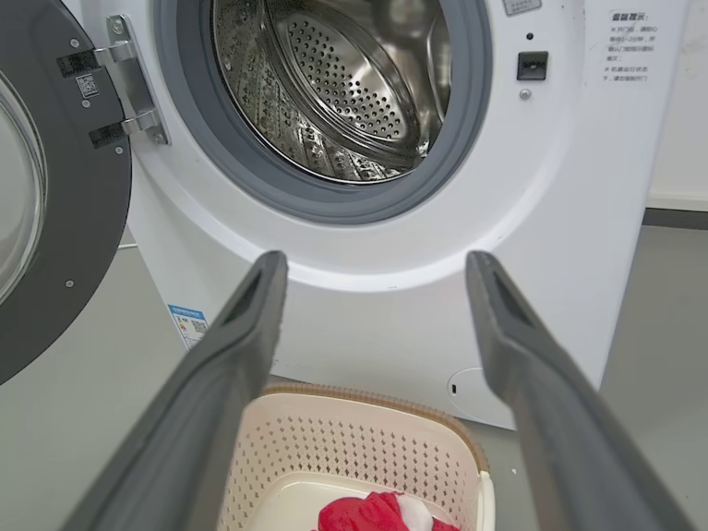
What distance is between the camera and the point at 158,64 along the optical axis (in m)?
0.478

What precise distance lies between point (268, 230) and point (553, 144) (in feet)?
1.098

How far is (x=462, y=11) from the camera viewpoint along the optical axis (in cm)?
34.0

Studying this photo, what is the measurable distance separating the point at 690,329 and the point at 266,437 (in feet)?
2.220

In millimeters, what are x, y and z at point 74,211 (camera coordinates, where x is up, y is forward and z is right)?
(56, 473, -289)

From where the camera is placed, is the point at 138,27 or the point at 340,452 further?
the point at 340,452

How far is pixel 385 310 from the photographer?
54.3cm

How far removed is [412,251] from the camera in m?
0.497

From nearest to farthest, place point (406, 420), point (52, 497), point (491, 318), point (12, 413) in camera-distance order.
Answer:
point (491, 318) → point (406, 420) → point (52, 497) → point (12, 413)

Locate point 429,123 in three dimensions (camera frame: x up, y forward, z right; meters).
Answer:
(0.249, 0.780, 0.131)

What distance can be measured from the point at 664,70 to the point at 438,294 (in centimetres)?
28.7

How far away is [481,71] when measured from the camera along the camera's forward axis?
36.0cm

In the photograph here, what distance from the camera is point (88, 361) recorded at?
861mm

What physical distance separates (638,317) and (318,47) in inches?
28.15

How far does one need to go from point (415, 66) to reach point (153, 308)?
2.294ft

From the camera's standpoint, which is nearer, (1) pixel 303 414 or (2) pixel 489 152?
(2) pixel 489 152

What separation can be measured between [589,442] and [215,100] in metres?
0.537

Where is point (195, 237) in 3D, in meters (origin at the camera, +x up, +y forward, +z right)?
(0.036, 0.588, -0.204)

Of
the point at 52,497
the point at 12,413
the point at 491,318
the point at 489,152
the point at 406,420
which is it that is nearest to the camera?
the point at 491,318

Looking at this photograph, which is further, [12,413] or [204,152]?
[12,413]

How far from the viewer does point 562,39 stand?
327mm

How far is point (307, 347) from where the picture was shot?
2.108 feet

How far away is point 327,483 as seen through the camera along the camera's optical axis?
23.38 inches
